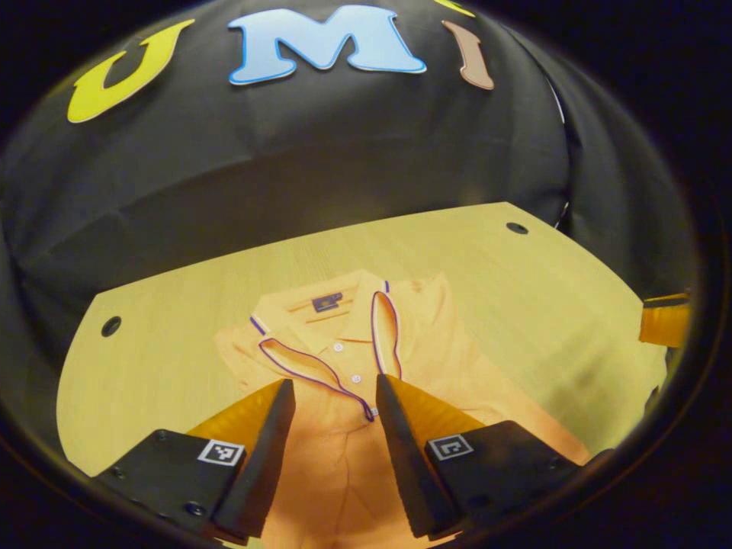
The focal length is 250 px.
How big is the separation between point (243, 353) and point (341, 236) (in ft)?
1.076

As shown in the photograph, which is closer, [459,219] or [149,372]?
[149,372]

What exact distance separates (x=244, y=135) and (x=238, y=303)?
0.347m

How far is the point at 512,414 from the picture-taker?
0.540 feet

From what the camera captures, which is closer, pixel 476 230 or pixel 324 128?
pixel 324 128

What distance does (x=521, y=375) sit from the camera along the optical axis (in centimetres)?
21.2

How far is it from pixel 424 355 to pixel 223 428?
19.7cm

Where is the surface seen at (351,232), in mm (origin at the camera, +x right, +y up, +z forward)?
(-30, 99, 504)

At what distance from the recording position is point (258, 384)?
210 millimetres

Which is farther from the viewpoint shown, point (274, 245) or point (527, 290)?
point (274, 245)

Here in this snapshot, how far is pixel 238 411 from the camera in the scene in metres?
0.090

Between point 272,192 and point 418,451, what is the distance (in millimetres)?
486

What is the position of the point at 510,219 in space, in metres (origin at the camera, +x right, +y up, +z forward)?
(0.401, 0.170, 0.570)

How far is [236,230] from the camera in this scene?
441 millimetres

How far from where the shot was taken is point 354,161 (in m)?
0.448

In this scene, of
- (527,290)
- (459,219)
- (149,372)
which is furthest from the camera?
(459,219)

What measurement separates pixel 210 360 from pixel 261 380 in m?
0.079

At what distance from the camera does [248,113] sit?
31.9 centimetres

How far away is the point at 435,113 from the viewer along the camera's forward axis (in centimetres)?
42.6

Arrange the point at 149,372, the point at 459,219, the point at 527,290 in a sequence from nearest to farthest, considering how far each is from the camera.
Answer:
the point at 149,372 → the point at 527,290 → the point at 459,219

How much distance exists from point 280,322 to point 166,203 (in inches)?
14.45

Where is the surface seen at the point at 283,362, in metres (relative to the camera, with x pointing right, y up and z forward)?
(-0.087, -0.109, 0.237)

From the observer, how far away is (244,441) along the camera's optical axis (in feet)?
0.216
